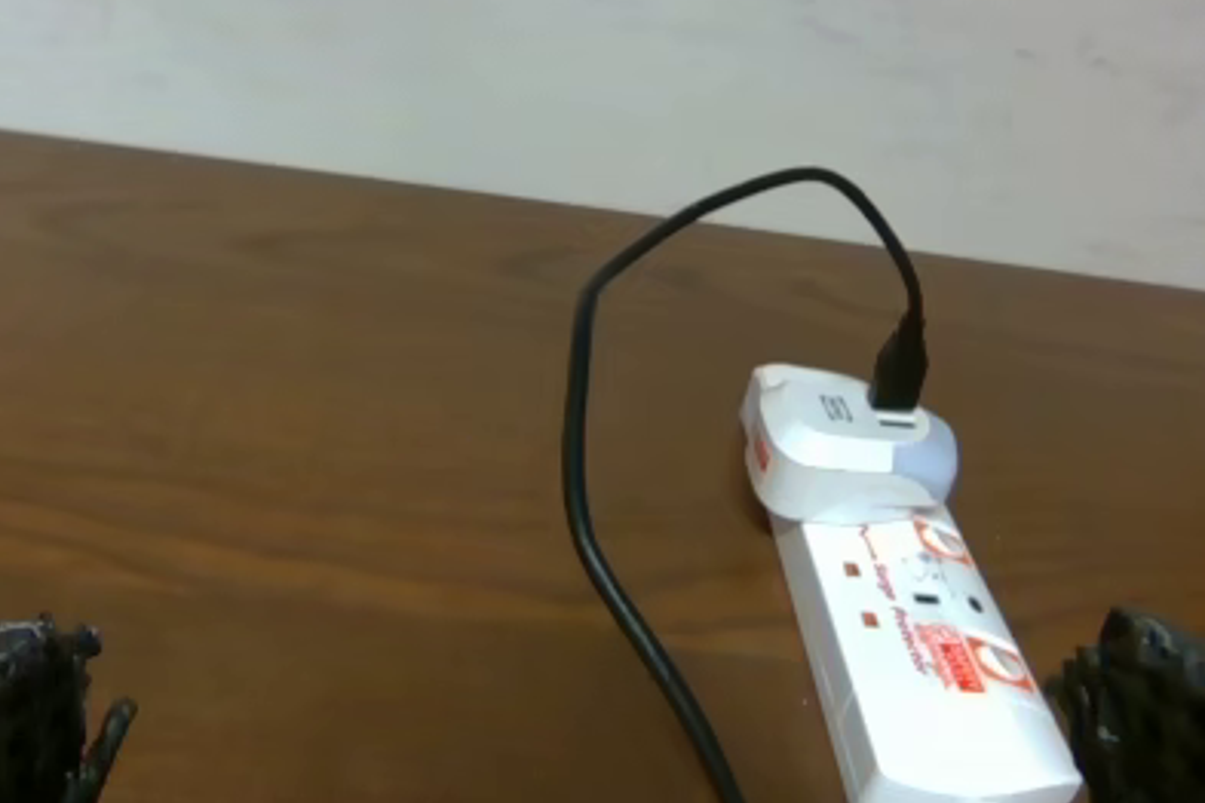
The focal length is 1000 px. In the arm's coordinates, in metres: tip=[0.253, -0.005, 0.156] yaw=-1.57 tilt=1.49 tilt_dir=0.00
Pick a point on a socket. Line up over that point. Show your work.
Socket: at (915, 639)
Spot straight below the gripper: below the picture
Offset right in the picture: about 0.120 m
Offset up in the picture: about 0.152 m
Picture right, in the arm's axes = (cos(yaw), sin(yaw)) = (cos(-1.57), sin(-1.57)) = (0.001, -1.000)
Picture up, in the arm's axes = (-sin(yaw), cos(yaw)) = (1.000, 0.001)
Move = offset right * picture right + offset up * picture up = 0.120 * (0.001, -1.000) + 0.152 * (1.000, 0.001) = (0.152, -0.120) m
Target = tip + move = (0.253, -0.005) + (0.152, -0.120) = (0.405, -0.125) m
Distance to move = sqrt(0.152^2 + (-0.120)^2) = 0.194 m
Lined up to begin with (within 0.02 m)? 0.194 >= 0.02, so no
